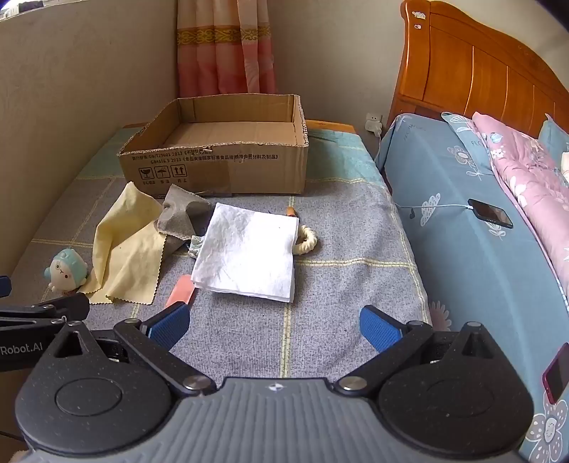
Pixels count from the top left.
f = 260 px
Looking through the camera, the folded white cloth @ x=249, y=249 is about 27 cm away.
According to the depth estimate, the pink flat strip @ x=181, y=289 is 25 cm from the camera.
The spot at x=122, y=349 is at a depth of 7 cm.
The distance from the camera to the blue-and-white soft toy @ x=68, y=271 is 22 cm.
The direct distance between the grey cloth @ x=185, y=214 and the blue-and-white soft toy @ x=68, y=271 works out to 15 cm.
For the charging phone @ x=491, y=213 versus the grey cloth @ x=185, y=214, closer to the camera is the grey cloth.
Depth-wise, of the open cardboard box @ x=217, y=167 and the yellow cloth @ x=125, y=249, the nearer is the yellow cloth.
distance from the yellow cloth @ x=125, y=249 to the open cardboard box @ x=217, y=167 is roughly 15 cm
